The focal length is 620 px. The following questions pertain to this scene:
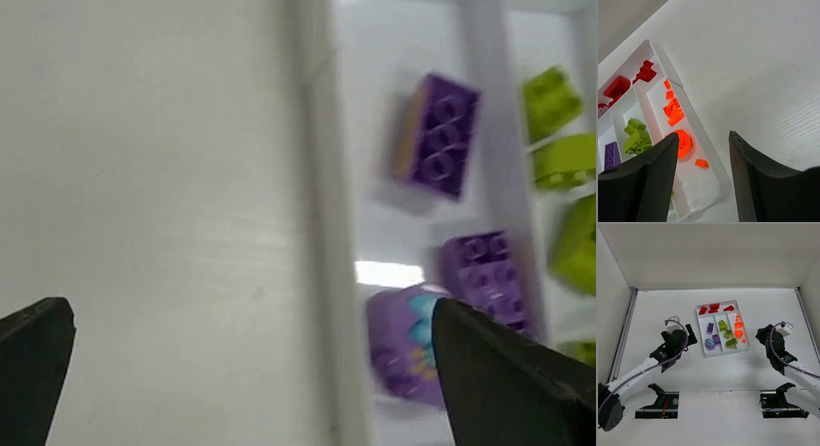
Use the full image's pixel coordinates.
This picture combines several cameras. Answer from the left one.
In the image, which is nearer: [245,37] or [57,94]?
[57,94]

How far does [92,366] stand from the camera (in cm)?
26.2

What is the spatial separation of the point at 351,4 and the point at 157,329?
20.3cm

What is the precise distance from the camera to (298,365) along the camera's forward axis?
0.954ft

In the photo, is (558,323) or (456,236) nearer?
(456,236)

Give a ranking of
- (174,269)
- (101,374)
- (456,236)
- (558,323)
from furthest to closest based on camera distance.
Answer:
1. (558,323)
2. (456,236)
3. (174,269)
4. (101,374)

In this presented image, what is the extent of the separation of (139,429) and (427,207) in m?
0.181

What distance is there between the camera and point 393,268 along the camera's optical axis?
0.314 meters

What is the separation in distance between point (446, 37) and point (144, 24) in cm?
16.7

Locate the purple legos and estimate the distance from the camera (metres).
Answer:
[441,135], 0.319 metres

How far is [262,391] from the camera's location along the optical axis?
0.283 m

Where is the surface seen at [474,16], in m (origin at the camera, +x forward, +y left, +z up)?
(0.354, -0.100, 0.117)

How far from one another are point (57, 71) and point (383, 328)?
0.192m

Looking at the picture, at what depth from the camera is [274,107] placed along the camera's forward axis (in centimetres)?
31.6

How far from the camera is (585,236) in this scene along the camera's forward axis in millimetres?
325

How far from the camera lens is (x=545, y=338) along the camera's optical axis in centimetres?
30.1

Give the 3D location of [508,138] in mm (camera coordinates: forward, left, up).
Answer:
(326, -111, 44)

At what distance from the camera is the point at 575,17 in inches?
15.10
